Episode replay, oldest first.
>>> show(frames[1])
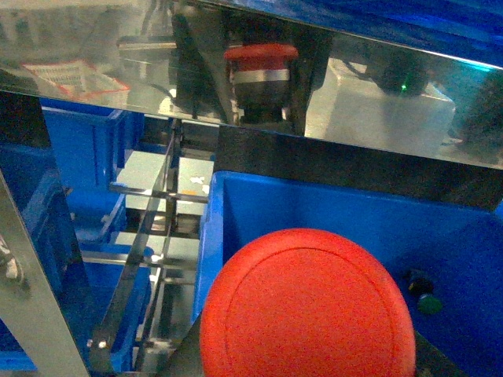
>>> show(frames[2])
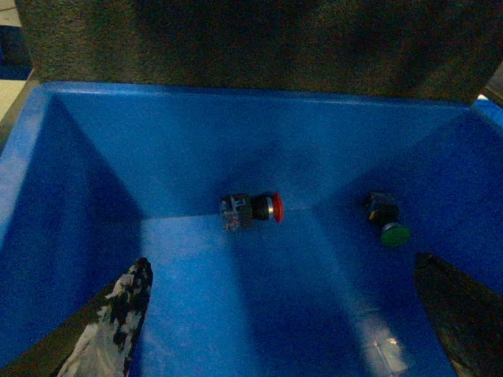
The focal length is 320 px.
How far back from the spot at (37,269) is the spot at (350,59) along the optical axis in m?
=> 0.122 meters behind.
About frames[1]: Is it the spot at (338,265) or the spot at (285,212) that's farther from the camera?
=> the spot at (285,212)
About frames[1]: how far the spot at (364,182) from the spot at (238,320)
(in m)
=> Straight line: 0.457 meters.
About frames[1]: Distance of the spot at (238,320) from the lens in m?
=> About 0.063 meters from the camera.
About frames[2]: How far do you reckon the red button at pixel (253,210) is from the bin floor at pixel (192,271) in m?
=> Roughly 0.100 meters.
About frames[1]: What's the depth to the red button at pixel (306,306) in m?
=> It's about 0.064 meters away.
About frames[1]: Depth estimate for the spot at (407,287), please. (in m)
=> It's roughly 0.604 meters from the lens.
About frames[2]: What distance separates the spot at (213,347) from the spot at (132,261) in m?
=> Roughly 0.127 meters in a straight line.
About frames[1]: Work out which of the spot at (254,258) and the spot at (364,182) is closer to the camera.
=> The spot at (254,258) is nearer the lens.
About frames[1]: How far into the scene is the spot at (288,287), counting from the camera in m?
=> It's 0.065 meters away.
